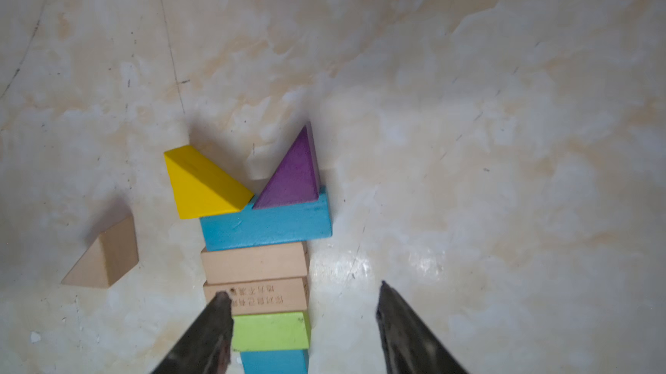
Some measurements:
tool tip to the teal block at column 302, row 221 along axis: 7 centimetres.
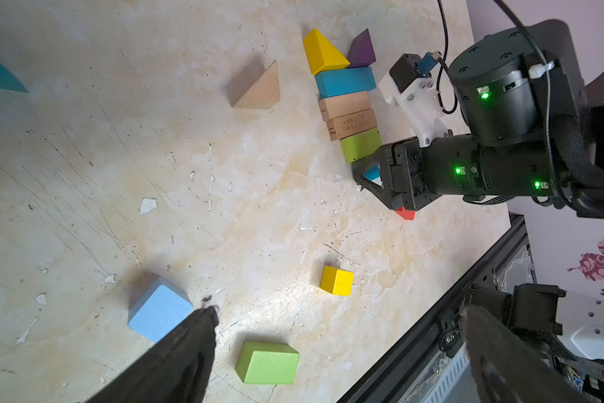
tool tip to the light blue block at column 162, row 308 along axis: 7 centimetres.
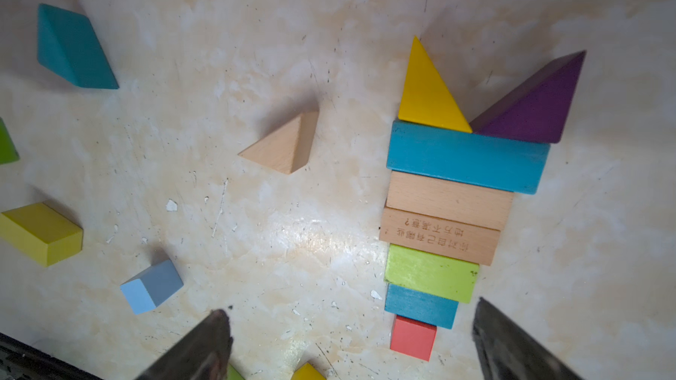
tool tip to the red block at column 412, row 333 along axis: 6 centimetres.
